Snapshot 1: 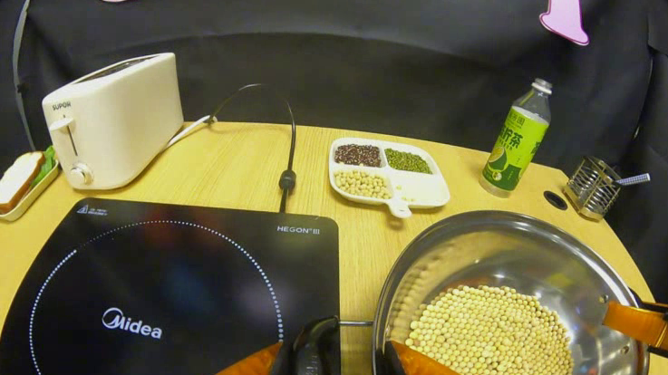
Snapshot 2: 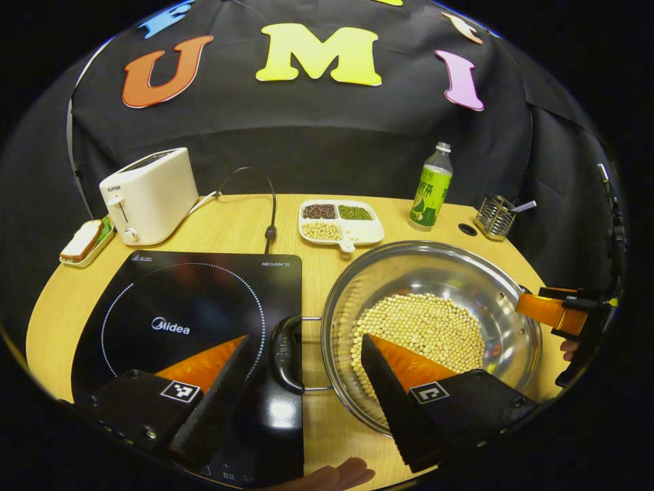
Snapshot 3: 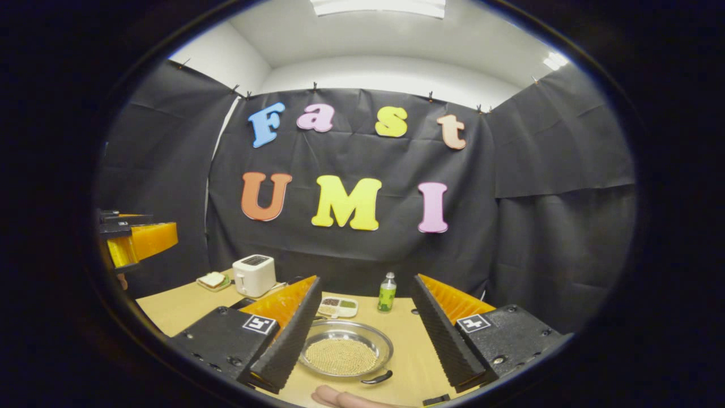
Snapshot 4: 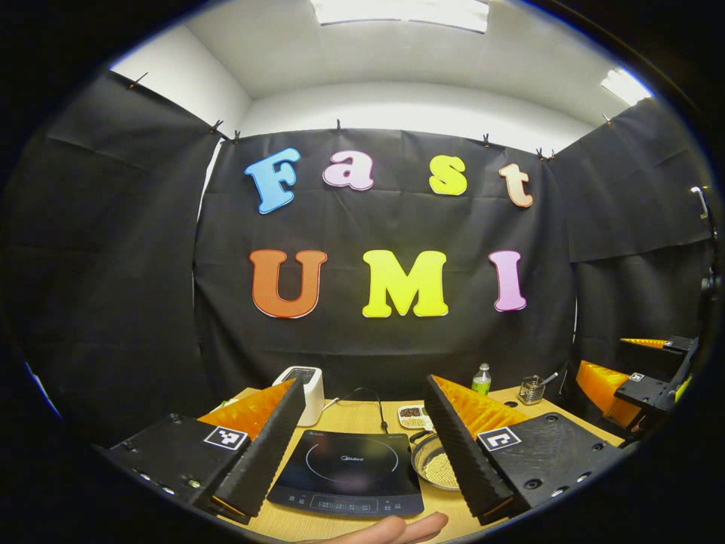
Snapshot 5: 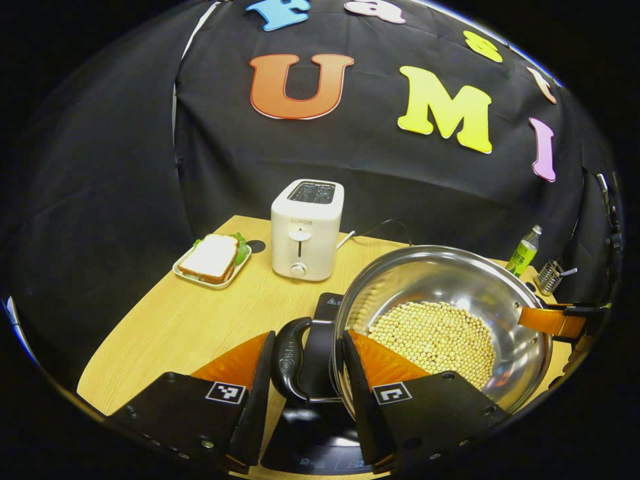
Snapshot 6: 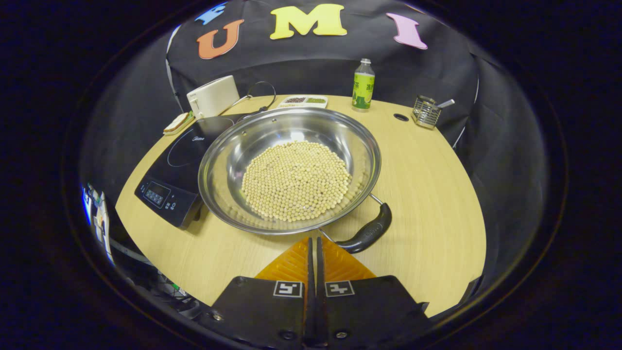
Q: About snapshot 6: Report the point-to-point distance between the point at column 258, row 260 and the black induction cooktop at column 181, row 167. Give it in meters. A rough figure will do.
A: 0.26
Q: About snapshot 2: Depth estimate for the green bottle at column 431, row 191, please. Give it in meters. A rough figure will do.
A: 0.37
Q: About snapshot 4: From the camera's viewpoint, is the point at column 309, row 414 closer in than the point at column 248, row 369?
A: Yep
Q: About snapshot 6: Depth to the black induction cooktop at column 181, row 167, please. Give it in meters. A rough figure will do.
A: 0.24
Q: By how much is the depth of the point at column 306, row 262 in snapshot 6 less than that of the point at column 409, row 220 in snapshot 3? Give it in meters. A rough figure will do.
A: 0.85
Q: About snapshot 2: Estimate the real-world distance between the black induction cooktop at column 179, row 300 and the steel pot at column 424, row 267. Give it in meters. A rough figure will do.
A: 0.30
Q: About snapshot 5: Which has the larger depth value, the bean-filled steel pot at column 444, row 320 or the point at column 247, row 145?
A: point at column 247, row 145
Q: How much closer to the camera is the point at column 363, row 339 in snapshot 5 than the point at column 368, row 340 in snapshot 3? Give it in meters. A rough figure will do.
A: 0.32
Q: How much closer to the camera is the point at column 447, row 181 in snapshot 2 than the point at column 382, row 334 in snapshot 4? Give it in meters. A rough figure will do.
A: 0.56
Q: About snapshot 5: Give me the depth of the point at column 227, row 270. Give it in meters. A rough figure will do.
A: 0.36
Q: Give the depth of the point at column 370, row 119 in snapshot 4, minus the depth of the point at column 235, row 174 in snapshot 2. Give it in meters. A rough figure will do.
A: 0.52
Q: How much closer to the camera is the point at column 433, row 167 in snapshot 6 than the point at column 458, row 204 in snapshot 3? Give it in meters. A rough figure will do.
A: 0.68
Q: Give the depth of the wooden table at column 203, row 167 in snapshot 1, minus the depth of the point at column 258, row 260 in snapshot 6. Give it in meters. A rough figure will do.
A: 0.19
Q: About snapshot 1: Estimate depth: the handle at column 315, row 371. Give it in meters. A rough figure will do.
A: 0.11
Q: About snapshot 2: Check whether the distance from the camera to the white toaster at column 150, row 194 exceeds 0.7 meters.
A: Nope
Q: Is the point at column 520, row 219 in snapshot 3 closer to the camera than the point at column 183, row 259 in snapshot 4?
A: Yep
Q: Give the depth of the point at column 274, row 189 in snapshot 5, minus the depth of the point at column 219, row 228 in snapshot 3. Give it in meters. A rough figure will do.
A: -0.20
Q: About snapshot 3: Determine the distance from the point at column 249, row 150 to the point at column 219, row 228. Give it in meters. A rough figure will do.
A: 0.57
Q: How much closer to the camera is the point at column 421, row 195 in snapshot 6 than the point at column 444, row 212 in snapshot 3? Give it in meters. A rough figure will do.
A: 0.72
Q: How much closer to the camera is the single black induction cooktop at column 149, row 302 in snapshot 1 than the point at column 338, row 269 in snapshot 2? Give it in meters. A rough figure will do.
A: 0.16
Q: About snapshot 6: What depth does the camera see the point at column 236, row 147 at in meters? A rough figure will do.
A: 0.26
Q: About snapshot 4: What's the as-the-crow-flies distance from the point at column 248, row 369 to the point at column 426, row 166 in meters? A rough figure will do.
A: 1.30
